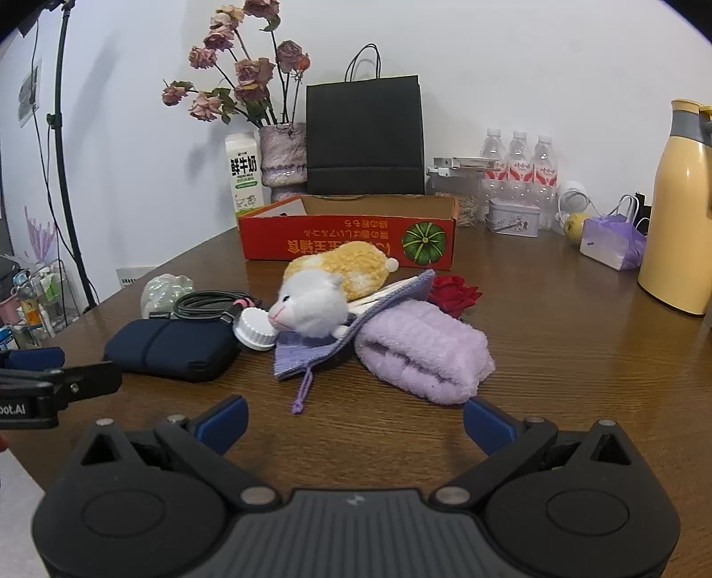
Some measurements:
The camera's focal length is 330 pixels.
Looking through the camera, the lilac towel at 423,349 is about 21.1 centimetres away.
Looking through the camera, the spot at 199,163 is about 83.2 centimetres away.
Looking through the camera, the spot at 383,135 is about 59.9 centimetres away.
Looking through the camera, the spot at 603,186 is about 59.6 centimetres away.
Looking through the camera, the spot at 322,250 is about 46.4 centimetres away.
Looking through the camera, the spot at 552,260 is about 47.0 centimetres away.
